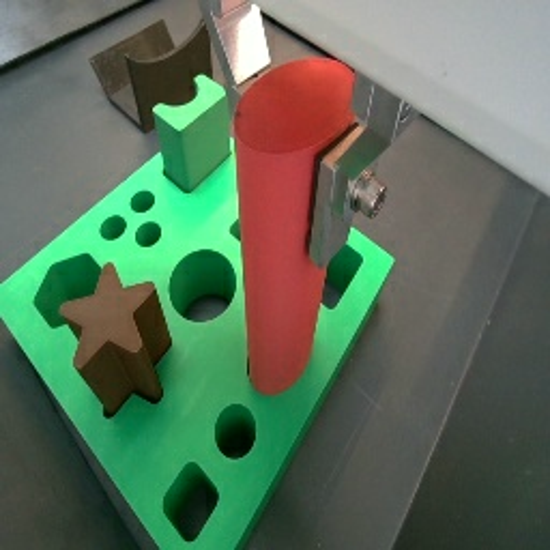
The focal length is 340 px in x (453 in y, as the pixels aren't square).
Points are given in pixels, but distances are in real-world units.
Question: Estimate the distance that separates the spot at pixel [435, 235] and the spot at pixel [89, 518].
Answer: 14.4 inches

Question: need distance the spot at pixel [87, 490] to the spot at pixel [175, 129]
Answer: 8.3 inches

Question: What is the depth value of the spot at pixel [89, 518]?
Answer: 8.5 inches

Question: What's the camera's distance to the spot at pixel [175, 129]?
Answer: 10.7 inches

